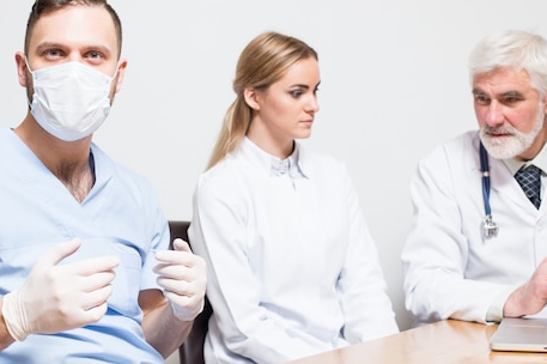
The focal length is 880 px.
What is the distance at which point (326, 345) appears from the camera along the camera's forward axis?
238 centimetres

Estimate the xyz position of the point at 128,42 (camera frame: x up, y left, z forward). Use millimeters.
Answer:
(412, 428, 2583)

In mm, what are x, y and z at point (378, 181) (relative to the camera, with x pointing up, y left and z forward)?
(2, -382, 3217)

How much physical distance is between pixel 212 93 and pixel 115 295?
1.18 meters

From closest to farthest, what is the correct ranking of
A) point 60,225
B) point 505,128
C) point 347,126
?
point 60,225
point 505,128
point 347,126

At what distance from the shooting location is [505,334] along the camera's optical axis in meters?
1.80

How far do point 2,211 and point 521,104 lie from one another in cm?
150

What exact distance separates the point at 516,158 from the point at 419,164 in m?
0.27

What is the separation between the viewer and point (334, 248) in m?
2.48

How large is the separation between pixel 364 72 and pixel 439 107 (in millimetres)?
355

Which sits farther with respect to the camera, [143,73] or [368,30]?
[368,30]

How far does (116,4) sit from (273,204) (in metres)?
0.74

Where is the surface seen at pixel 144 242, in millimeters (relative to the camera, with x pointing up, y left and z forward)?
(-126, 270, 1834)

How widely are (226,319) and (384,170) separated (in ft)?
3.85

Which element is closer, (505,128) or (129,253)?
(129,253)

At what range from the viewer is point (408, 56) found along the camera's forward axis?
10.7 ft

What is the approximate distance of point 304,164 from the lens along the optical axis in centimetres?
254

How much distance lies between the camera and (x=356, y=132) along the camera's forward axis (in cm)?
316

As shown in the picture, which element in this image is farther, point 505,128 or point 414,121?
point 414,121

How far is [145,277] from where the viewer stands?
6.07 ft

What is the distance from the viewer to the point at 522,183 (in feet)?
8.05

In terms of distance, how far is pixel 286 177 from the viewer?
247 centimetres

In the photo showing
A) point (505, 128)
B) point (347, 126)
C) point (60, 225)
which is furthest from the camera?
point (347, 126)
